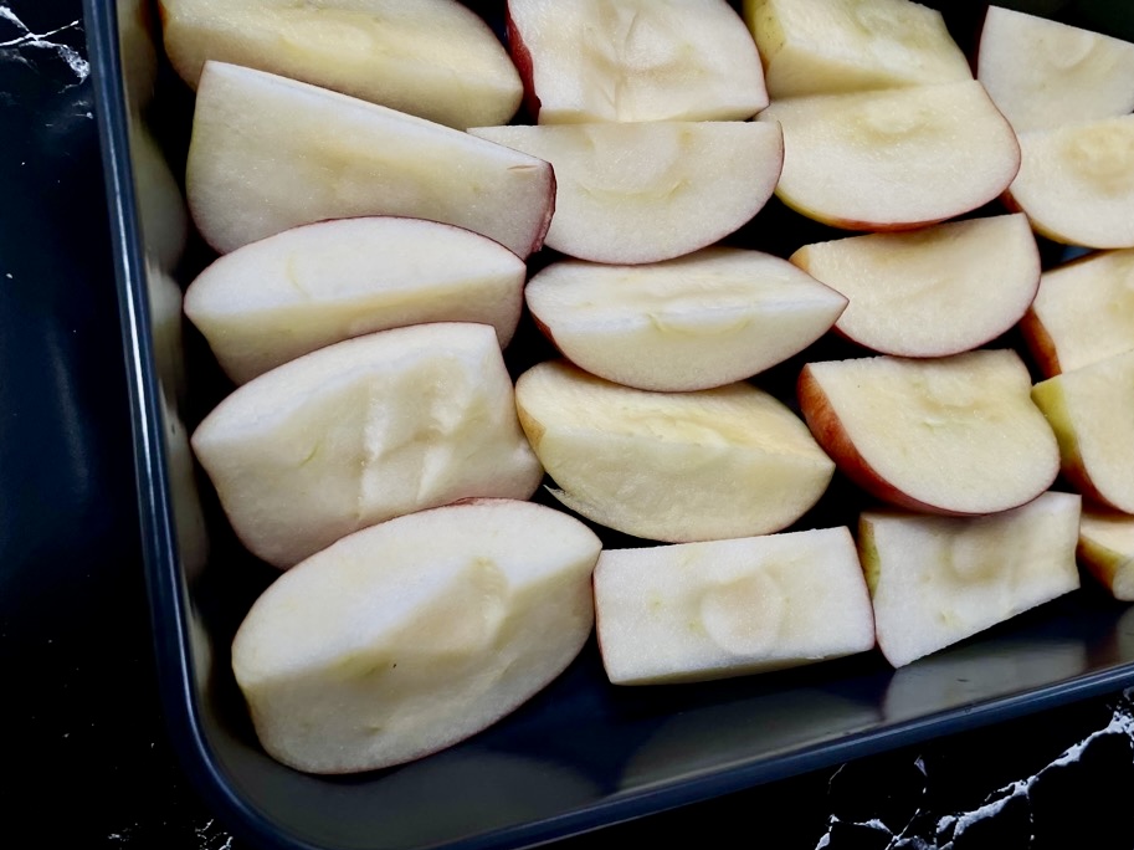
Find the real distance, not the image one, between the peeled apple wedge near [414, 633] and the apple slice near [347, 165]. -> The apple slice near [347, 165] lies at a distance from the peeled apple wedge near [414, 633] of about 8.9 cm.
From where this photo was taken, how far away is the apple slice near [347, 165]? -> From the viewpoint of this photo, the apple slice near [347, 165] is 30.2 cm away.
Which is farther out, the spot at [196, 447] or the spot at [802, 794]? -> Of the two, the spot at [196, 447] and the spot at [802, 794], the farther is the spot at [802, 794].
depth of the peeled apple wedge near [414, 633] -> From the lens, the peeled apple wedge near [414, 633] is about 28.9 cm away.
Does the spot at [350, 603] lie beyond 21 cm of the camera? -> yes
The spot at [116, 477] to the spot at [350, 603], how far? -> The estimated distance from the spot at [350, 603] to the spot at [116, 477] is 6.1 cm.
